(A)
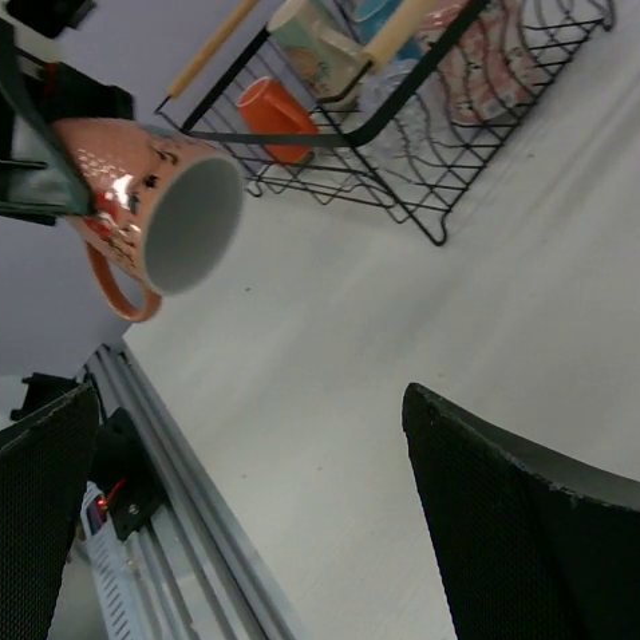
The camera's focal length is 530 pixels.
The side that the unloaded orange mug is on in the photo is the left.
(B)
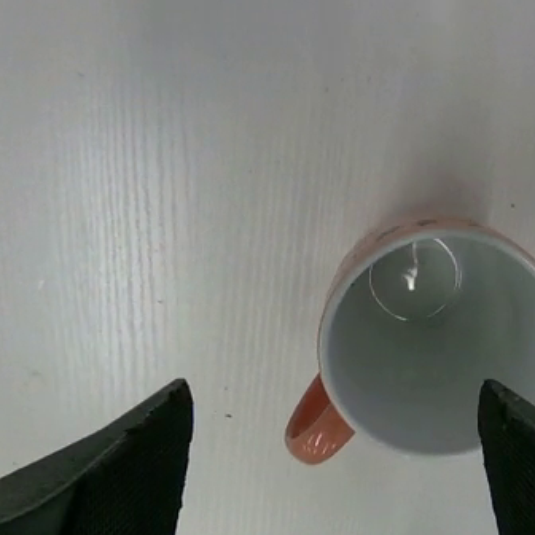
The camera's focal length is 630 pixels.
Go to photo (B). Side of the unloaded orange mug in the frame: right.
